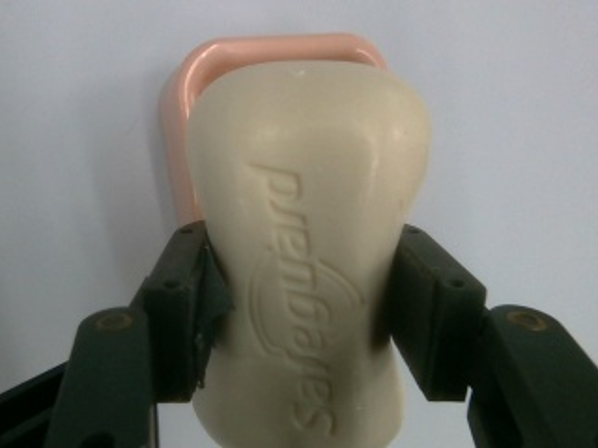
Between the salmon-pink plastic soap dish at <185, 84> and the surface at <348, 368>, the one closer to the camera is the surface at <348, 368>.
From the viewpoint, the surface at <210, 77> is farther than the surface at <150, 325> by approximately seven centimetres.
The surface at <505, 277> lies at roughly twenty-five centimetres from the camera.
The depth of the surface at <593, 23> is twenty-five centimetres.
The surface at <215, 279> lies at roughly eight centimetres from the camera.
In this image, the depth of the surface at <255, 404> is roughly eight centimetres.
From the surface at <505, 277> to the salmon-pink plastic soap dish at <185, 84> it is twenty-one centimetres.
